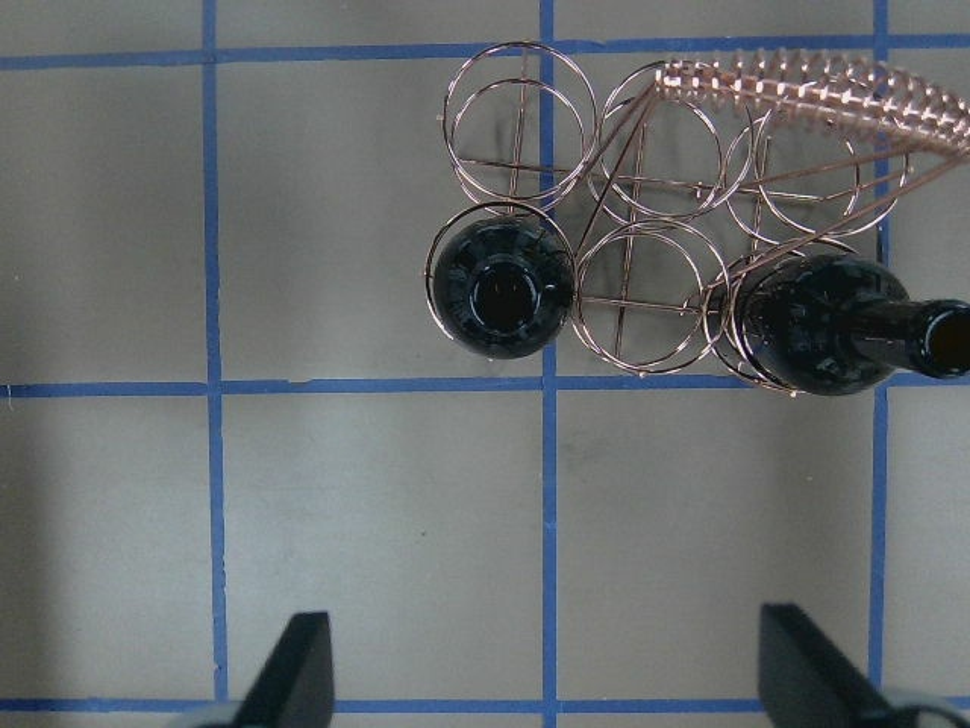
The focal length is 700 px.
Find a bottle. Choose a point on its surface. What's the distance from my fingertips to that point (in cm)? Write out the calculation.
Where the fingertips would meet: at (541, 623), depth ≈ 16.0 cm
Bottle: at (829, 322), depth ≈ 32.5 cm
Forward = object depth − fingertip depth = 32.5 − 16.0 = 16.5 cm
Right of the fingertips ≈ 14.5 cm
Down from the fingertips ≈ -7.7 cm
Total distance = √(forward² + right² + down²) = √(16.5² + 14.5² + (-7.7)²) = 23.3 cm
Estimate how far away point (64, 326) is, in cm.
51.1
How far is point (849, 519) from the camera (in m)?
0.505
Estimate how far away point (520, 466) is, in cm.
50.8
